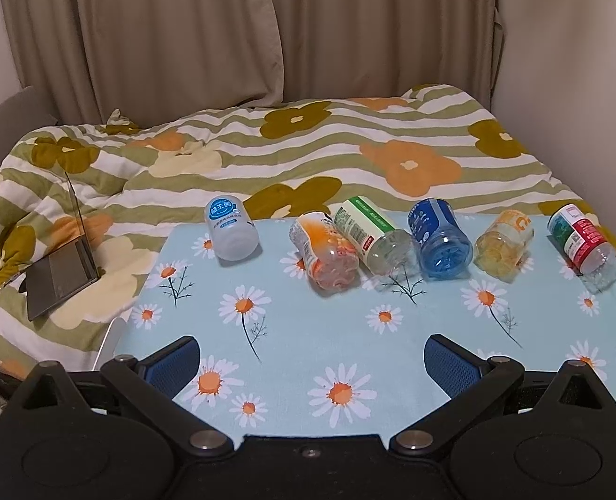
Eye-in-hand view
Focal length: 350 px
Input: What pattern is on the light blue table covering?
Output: White daisies with orange centres
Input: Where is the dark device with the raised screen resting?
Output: It is resting on the bed, to the left of the table.
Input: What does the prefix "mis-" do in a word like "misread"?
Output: It adds the meaning of wrongly or badly, so "misread" means to read something wrongly.
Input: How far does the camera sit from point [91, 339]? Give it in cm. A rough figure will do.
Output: 62 cm.
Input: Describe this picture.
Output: A black two-fingered gripper faces a table with six plastic bottles in a row, with a bed and closed brown curtains behind it.
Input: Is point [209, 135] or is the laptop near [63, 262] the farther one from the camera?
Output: Point [209, 135].
